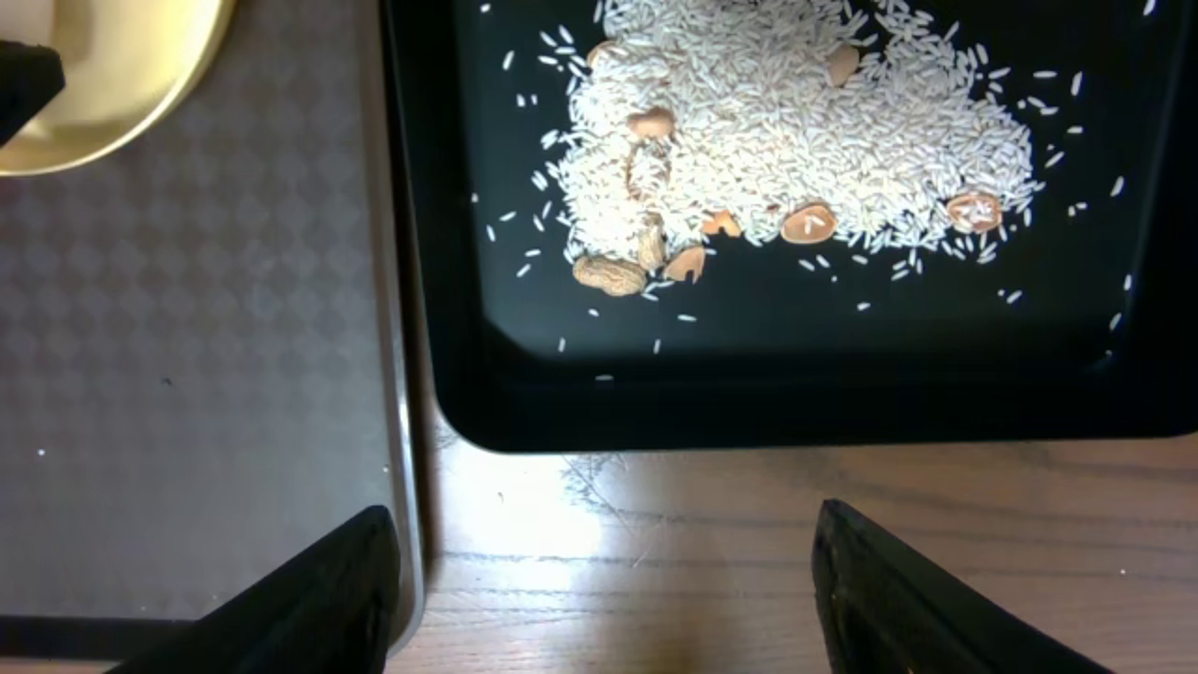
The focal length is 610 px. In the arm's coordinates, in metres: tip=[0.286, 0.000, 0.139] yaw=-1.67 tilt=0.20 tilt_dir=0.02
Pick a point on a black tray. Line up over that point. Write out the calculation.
Black tray: pixel (946, 366)
Going straight down, the gripper lands at: (604, 335)
Gap right in the image ≈ 0.135 m
Gap up in the image ≈ -0.011 m
Image right, in the arm's axes = (cos(yaw), sin(yaw)) = (cos(-1.67), sin(-1.67)) = (-0.099, -0.995)
Image up, in the arm's axes = (-sin(yaw), cos(yaw)) = (0.995, -0.099)
Move = gap right × image right + gap up × image up = 0.135 × (-0.099, -0.995) + (-0.011) × (0.995, -0.099) = (-0.024, -0.133) m
New position = tip + move = (0.286, 0.000) + (-0.024, -0.133) = (0.262, -0.133) m
Length of the move = √((-0.024)² + (-0.133)²) = 0.135 m
Lined up before moving (within 0.02 m)? 0.135 ≥ 0.02, so no
